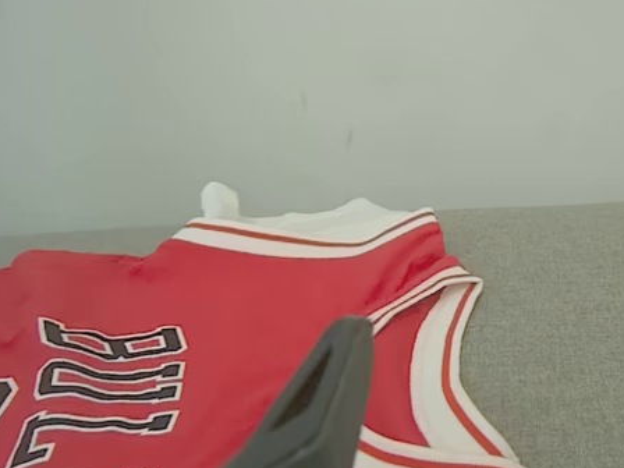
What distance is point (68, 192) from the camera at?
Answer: ~28 inches.
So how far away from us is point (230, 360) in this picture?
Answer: ~13 inches.
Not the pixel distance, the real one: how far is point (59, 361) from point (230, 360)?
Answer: ~3 inches.
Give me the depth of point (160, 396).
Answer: ~12 inches.
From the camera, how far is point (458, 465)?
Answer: ~9 inches.
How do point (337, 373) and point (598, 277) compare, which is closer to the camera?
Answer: Point (337, 373).
